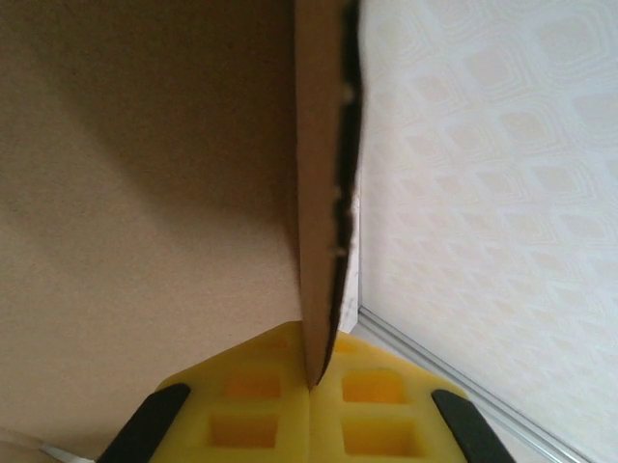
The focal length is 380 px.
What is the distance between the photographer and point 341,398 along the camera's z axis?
0.205ft

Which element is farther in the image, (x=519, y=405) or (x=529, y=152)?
(x=519, y=405)

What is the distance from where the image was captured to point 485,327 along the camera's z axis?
1.712 ft

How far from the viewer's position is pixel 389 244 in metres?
0.532

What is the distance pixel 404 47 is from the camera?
10.82 inches

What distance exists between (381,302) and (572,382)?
0.332m

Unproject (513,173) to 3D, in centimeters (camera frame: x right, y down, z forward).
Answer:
(16.0, -4.4, 29.2)

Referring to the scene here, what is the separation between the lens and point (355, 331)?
84.1cm

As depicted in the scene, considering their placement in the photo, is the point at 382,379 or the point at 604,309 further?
the point at 604,309

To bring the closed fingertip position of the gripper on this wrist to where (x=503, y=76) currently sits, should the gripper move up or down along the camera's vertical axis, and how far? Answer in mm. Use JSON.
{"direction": "up", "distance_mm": 128}

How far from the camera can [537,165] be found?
10.68 inches

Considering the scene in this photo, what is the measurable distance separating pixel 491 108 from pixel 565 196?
8.6cm

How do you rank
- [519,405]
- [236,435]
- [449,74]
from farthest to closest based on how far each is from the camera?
1. [519,405]
2. [449,74]
3. [236,435]

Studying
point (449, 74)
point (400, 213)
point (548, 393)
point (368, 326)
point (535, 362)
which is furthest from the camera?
point (368, 326)

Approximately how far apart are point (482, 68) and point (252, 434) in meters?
0.263

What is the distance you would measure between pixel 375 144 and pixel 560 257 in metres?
0.195

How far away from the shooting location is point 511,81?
239mm

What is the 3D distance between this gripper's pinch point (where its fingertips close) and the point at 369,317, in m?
0.771

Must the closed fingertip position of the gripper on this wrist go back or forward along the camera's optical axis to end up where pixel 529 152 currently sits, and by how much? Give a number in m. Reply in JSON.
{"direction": "forward", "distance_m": 0.173}

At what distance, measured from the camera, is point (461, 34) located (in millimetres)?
239

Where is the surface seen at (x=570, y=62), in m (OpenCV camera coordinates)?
(0.146, -0.094, 0.209)

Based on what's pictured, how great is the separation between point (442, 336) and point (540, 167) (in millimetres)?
456

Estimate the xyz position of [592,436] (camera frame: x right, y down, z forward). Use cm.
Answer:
(42.1, 30.6, 55.4)

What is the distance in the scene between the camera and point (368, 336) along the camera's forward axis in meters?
0.828

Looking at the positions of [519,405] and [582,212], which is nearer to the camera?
[582,212]

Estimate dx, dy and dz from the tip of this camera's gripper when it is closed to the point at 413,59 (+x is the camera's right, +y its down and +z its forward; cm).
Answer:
(7.7, -15.6, 18.2)

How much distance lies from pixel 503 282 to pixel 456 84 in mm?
240
